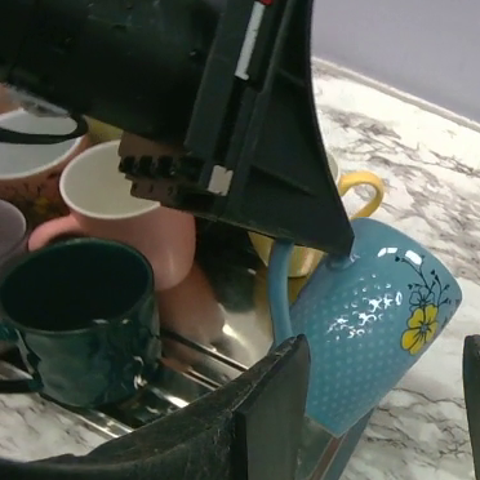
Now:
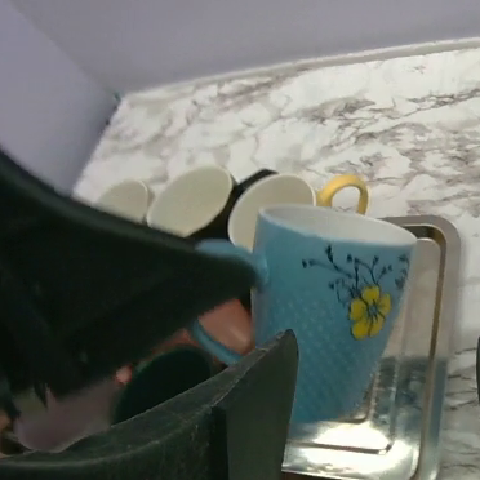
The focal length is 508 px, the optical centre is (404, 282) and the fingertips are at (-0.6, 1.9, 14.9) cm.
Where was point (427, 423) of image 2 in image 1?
[339, 445]
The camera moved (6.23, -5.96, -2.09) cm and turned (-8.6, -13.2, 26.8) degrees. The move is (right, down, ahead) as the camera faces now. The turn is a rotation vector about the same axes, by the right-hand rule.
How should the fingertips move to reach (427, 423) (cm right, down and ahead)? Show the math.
Match in image 1: (339, 445)
Lens distortion: small
Corrected for the turn = (339, 445) rotated by (8.6, 13.2, -26.8) degrees = (514, 353)
Shift in x = 514 - 427 = 87 px
Pixels from centre = 514 - 404 = 110 px
Depth = (focal length · move right - pixels from centre · move ahead) / shift = (508 · 6.23 - 110 · (-2.09)) / 87 = (3164.84 - (-229.9)) / 87 = 3394.74 / 87 = 39.0 cm
Right of the camera = (x - centre x) · depth / focal length = (427 - 404) · 39.0 / 508 = 1.8 cm
Down from the camera = (y - centre y) · depth / focal length = (423 - 282) · 39.0 / 508 = 10.8 cm
From the fingertips = (right, down, depth) - fingertips = (1.8, 10.8, 39.0) - (-0.6, 1.9, 14.9) = (2.4, 8.9, 24.1) cm
Is that point where the fingertips would close? no
